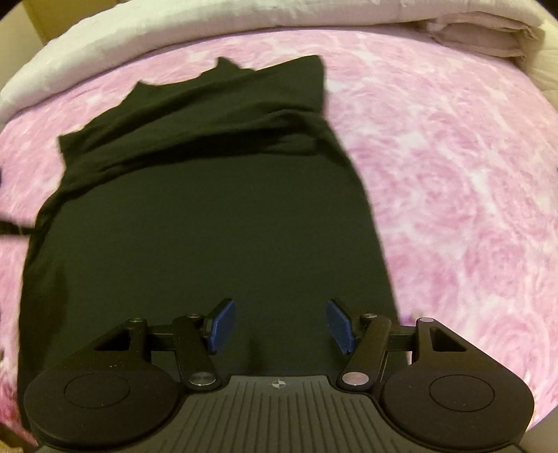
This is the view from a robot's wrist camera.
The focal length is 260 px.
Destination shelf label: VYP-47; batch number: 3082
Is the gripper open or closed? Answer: Open
How far is point (234, 353) from me, looking through this camera? Answer: Its depth is about 202 mm.
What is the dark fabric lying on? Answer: The dark fabric is lying on a pink and white patterned cloth.
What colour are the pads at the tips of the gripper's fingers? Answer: Blue
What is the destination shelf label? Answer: VYP-47
